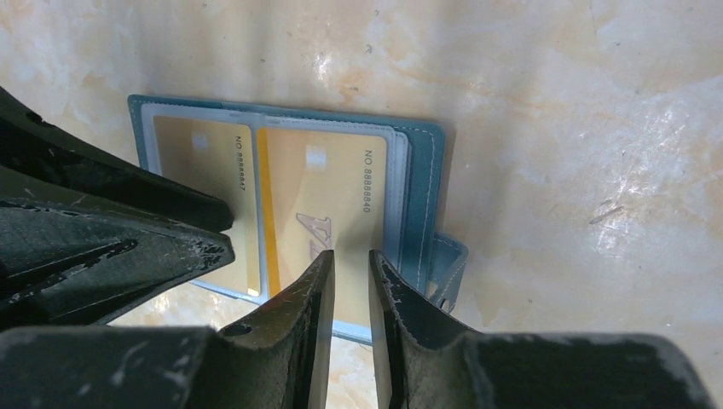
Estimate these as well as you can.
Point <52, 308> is 7.6cm above the table.
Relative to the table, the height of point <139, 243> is 5.5cm.
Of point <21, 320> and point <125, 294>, point <21, 320> is higher.
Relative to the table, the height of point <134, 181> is 3.8cm.
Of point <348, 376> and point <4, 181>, point <348, 376> is lower.
